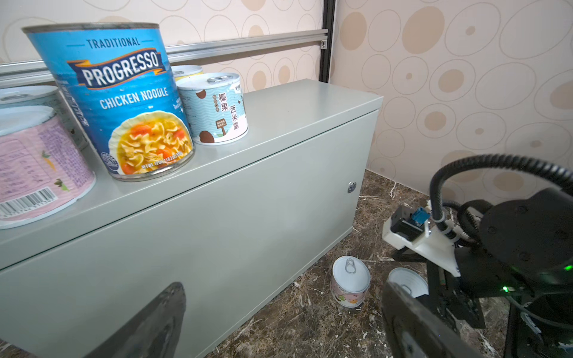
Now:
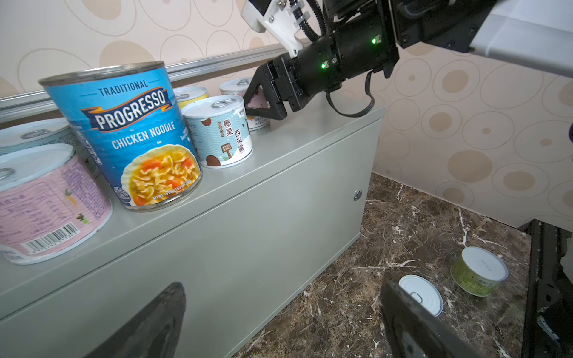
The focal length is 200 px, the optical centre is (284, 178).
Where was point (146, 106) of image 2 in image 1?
[138, 65]
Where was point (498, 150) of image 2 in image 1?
[490, 150]
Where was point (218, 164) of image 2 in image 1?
[211, 140]
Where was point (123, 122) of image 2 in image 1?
[112, 79]
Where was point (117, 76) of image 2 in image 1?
[107, 29]
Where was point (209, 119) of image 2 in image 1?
[204, 91]
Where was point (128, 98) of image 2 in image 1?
[119, 54]
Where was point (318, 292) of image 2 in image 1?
[308, 283]
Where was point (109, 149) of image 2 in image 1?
[97, 109]
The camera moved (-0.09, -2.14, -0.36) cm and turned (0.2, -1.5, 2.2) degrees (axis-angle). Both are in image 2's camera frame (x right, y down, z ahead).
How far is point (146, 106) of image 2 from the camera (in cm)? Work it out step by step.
In image 1: (138, 65)
Lens distortion: small, but non-square pixels can throw off triangulation
Depth ≈ 15.8 cm
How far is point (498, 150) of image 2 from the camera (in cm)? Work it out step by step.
In image 1: (490, 150)
Lens distortion: small
With the camera's turn undone = (490, 150) rotated by (-0.2, 1.5, -2.2) degrees = (500, 142)
Parallax in y = 142 − 150 = -8 px, too small to triangulate
Depth ≈ 56.4 cm
